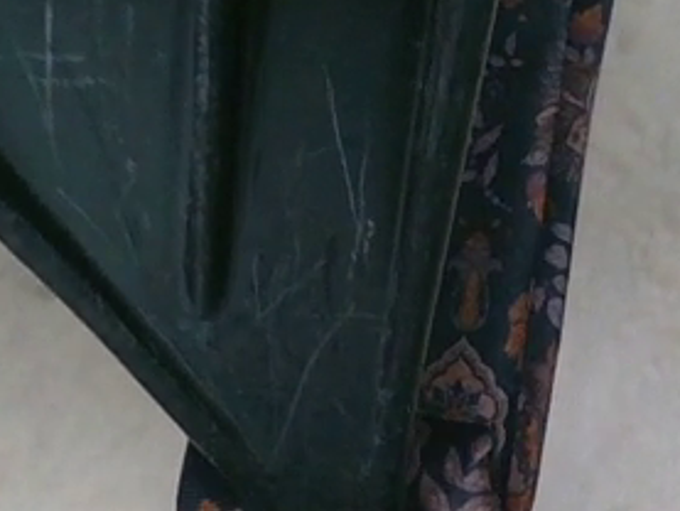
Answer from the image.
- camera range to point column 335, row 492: 11.4 centimetres.
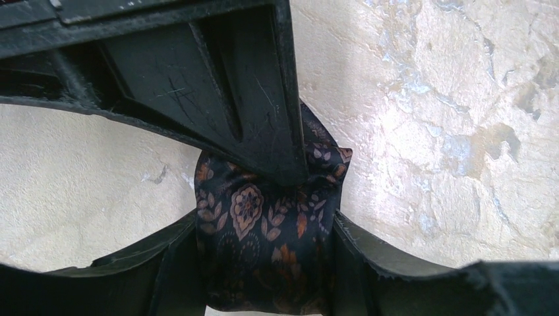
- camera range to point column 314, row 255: 10.5 centimetres.
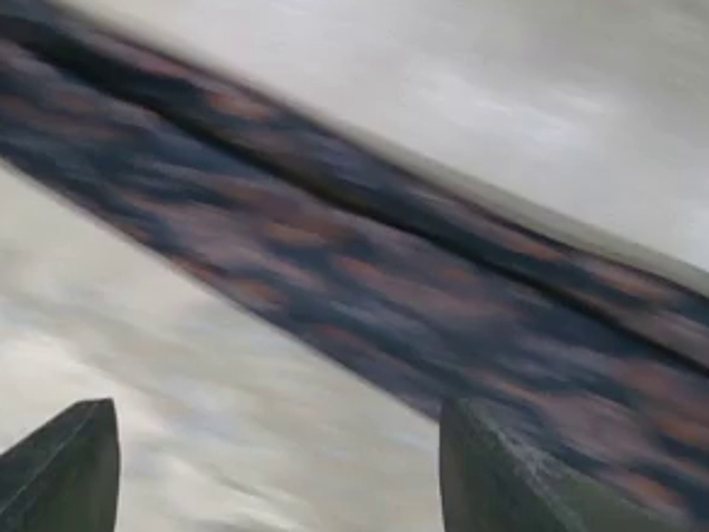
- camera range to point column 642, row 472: 23.0 centimetres.
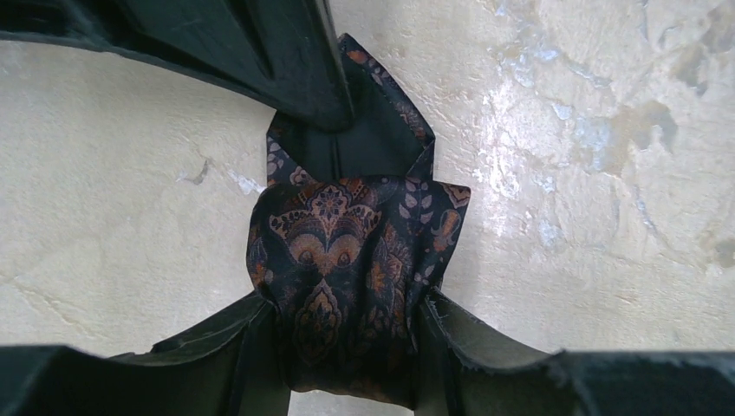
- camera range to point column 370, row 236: 12.1 centimetres.
